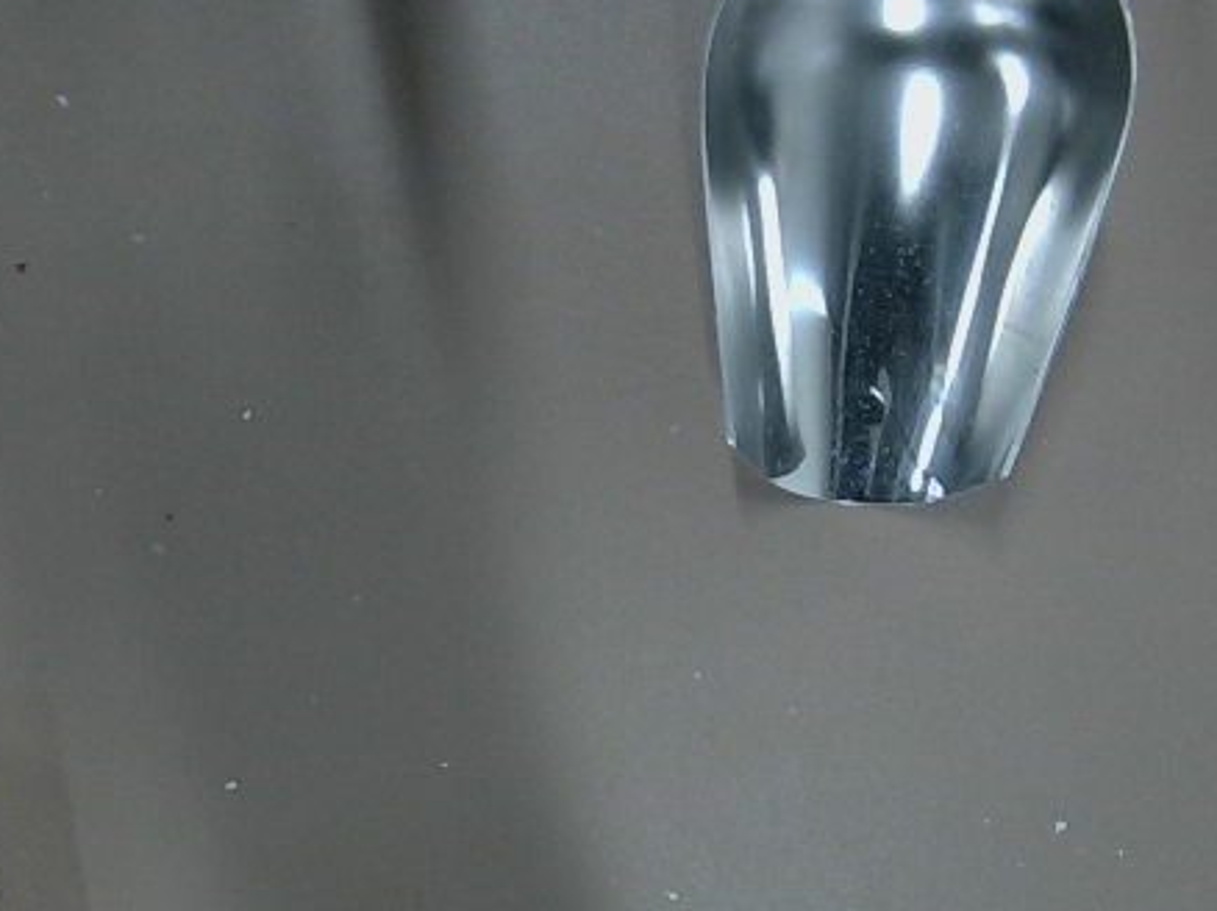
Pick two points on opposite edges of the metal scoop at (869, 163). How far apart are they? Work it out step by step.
Physical size: about 9.5 cm
Opposite edges: (704, 163), (1118, 163)
Size in the image = 1118 - 704 = 414 px
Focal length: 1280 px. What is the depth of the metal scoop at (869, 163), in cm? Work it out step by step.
Depth = focal length * physical size / size in the image = 1280 * 9.5 / 414 = 29.4 cm
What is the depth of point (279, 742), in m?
0.335
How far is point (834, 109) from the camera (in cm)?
29.7
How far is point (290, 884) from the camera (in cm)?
33.8
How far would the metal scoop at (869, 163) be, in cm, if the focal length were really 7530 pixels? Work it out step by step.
Depth = focal length * physical size / size in the image = 7530 * 9.5 / 414 = 172.8 cm
